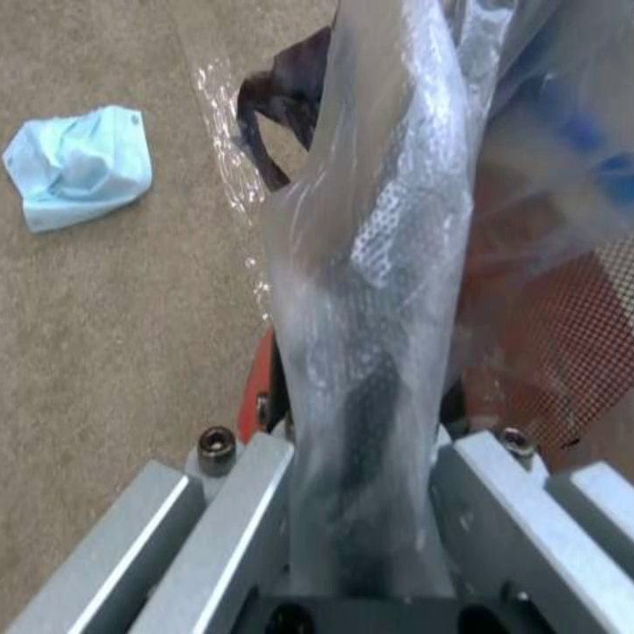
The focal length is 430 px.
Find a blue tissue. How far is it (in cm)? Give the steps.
Location: (81, 166)
Edge pixels: (12, 181), (149, 152)
Span in pixels = sqrt((149 - 12)^2 + (181 - 152)^2) = 140 px
Physical span ≈ 12.2 cm
Depth = focal length * physical span / span in pixels = 430 * 12.2 / 140 = 37.5 cm
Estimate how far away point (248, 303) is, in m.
0.389
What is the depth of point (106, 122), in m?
0.388
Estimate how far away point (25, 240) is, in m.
0.378
